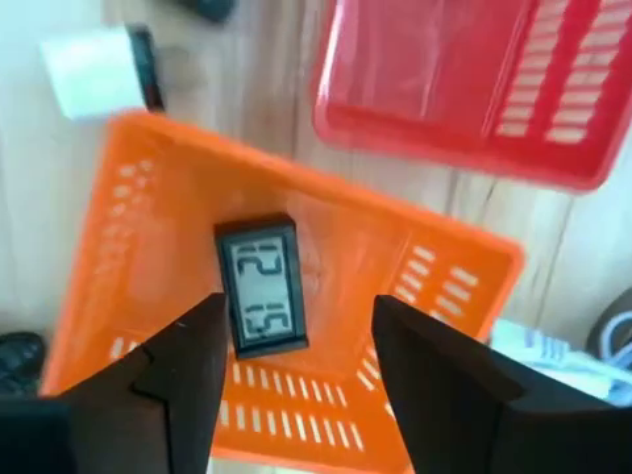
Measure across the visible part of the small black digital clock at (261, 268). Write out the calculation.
Physical size ~ 6.2 cm
Opposite edges: (253, 220), (276, 352)
Size in the image = sqrt((276 - 253)**2 + (352 - 220)**2) = 134 px
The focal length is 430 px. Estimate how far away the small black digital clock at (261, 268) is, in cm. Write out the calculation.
Distance from the camera = focal length * physical size / size in the image = 430 * 6.2 / 134 = 19.9 cm
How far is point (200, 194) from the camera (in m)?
0.186
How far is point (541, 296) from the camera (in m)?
0.235
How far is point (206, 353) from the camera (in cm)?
8.1
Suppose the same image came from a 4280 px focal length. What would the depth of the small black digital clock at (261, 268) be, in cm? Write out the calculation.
Distance from the camera = focal length * physical size / size in the image = 4280 * 6.2 / 134 = 198.0 cm
